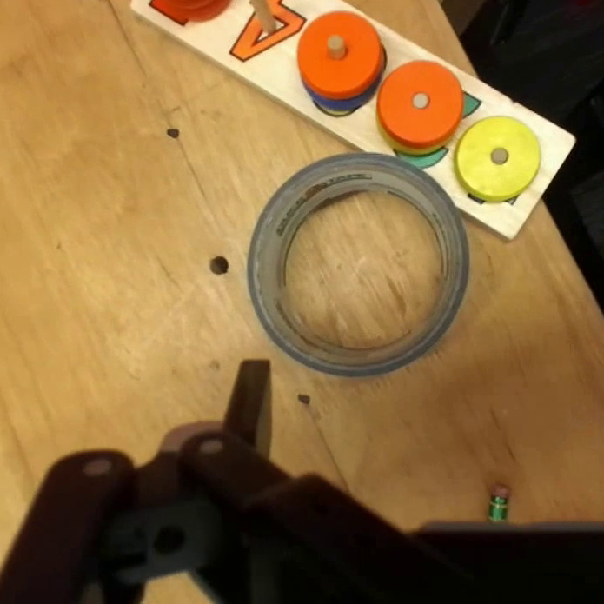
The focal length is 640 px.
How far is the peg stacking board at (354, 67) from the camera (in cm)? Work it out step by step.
Real size ≈ 5.2 cm
Endpoints: (320, 125), (381, 24)
Size in the image = √((381 − 320)² + (125 − 24)²) = 118 px
Depth = focal length × real size / size in the image = 640 × 5.2 / 118 = 28.2 cm
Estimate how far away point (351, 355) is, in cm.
27.3
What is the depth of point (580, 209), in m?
1.165
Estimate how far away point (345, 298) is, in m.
0.306
